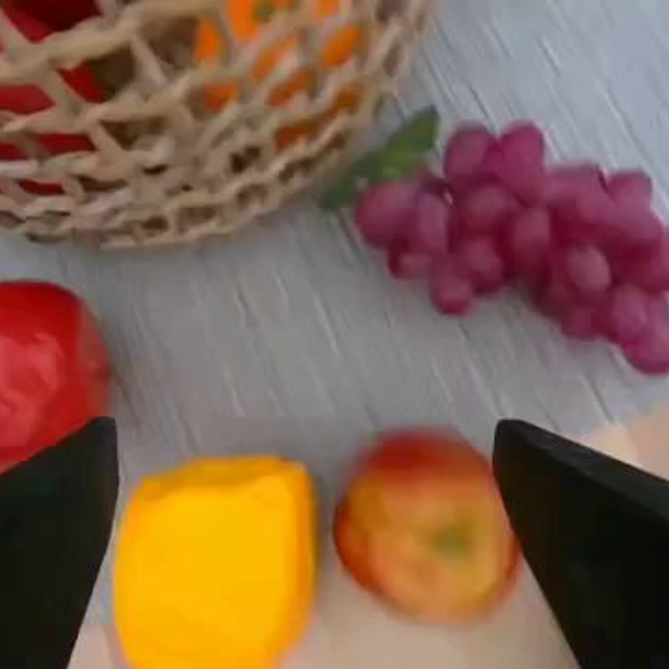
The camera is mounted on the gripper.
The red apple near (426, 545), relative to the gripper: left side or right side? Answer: It's right for the red apple near (426, 545).
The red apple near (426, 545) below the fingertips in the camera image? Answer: Yes.
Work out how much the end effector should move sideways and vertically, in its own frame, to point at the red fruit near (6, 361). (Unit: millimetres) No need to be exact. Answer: Move 100 mm left and 25 mm down.
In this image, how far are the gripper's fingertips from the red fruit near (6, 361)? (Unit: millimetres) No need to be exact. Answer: roughly 142 mm
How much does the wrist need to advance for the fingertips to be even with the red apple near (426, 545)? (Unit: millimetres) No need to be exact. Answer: It's 60 mm.
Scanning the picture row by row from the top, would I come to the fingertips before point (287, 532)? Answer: Yes.
